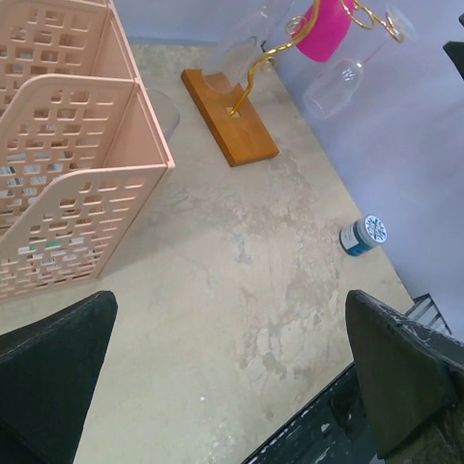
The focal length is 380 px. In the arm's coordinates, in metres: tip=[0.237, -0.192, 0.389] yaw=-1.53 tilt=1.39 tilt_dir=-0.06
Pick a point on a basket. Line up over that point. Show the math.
Basket: pixel (66, 152)
Going straight down, the gripper lands at: (80, 401)
Error right in the picture ≈ -0.081 m
Error up in the picture ≈ 0.195 m
Picture right, in the arm's axes = (cos(yaw), sin(yaw)) = (cos(-1.53), sin(-1.53)) = (0.041, -0.999)
Picture up, in the arm's axes = (-sin(yaw), cos(yaw)) = (0.999, 0.041)
Move = error right * picture right + error up * picture up = -0.081 * (0.041, -0.999) + 0.195 * (0.999, 0.041) = (0.191, 0.089) m
New position = tip + move = (0.237, -0.192) + (0.191, 0.089) = (0.428, -0.103) m
Distance to move = sqrt(0.191^2 + 0.089^2) = 0.211 m
Lined up before moving (within 0.02 m)? 0.211 >= 0.02, so no
